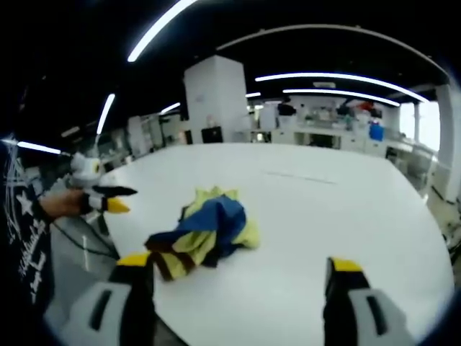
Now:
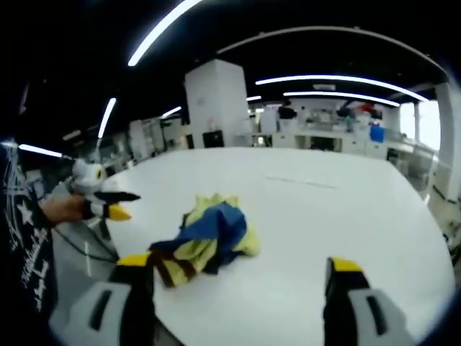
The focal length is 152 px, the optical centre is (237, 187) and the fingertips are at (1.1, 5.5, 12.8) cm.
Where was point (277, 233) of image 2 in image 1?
[277, 226]
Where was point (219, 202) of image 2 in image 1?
[218, 195]
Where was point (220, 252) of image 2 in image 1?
[219, 244]
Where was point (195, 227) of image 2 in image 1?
[194, 219]
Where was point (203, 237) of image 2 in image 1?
[202, 229]
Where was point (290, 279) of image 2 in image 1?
[290, 273]
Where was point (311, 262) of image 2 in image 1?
[311, 257]
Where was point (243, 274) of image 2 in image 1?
[243, 267]
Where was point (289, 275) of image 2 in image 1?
[290, 269]
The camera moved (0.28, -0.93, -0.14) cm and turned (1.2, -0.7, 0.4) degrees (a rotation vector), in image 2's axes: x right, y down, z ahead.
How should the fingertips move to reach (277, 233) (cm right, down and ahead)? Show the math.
Match in image 1: (277, 226)
Lens distortion: small
Corrected for the turn = (277, 226) rotated by (-1.2, 0.7, -0.4) degrees = (280, 229)
Disparity in y = 229 − 233 = -4 px, too small to triangulate
Depth ≈ 31.6 cm
Right of the camera ≈ 8.9 cm
Down from the camera ≈ 10.0 cm
Offset = (right, down, depth) − fingertips = (8.9, 10.0, 31.6) − (1.1, 5.5, 12.8) = (7.8, 4.5, 18.8) cm
Would the fingertips close on that exact spot? no
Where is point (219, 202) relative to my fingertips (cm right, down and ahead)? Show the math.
Match in image 1: (218, 195)
Lens distortion: small
Corrected for the turn = (218, 195) rotated by (-1.2, 0.7, -0.4) degrees = (220, 198)
Disparity in y = 198 − 202 = -4 px, too small to triangulate
Depth ≈ 35.1 cm
Right of the camera = (x − centre x) × depth / focal length = (219 − 237) × 35.1 / 152 = -4.2 cm
Down from the camera = (y − centre y) × depth / focal length = (202 − 187) × 35.1 / 152 = 3.5 cm
Offset = (right, down, depth) − fingertips = (-4.2, 3.5, 35.1) − (1.1, 5.5, 12.8) = (-5.3, -2.0, 22.3) cm
Would the fingertips close on that exact spot? no
